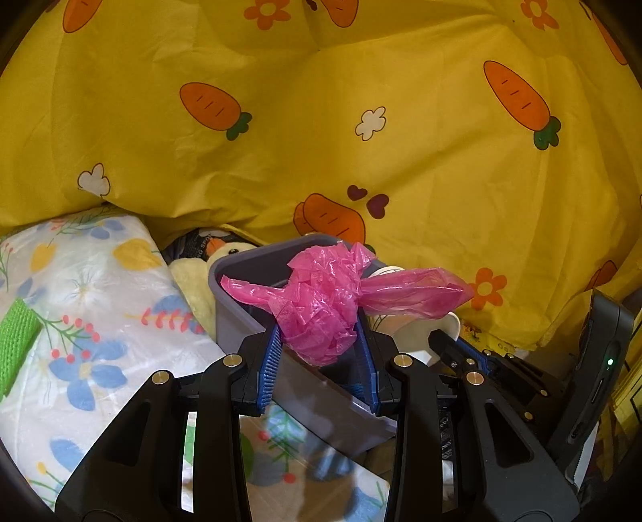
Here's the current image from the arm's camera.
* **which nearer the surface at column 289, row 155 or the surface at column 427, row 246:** surface at column 427, row 246
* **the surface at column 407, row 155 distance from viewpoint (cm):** 36.0
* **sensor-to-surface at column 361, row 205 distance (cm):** 44.9
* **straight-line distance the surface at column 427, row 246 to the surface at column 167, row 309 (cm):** 41.2
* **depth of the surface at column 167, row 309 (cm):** 23.8
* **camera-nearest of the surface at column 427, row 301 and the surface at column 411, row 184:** surface at column 427, row 301
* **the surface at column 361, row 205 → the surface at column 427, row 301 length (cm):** 35.2
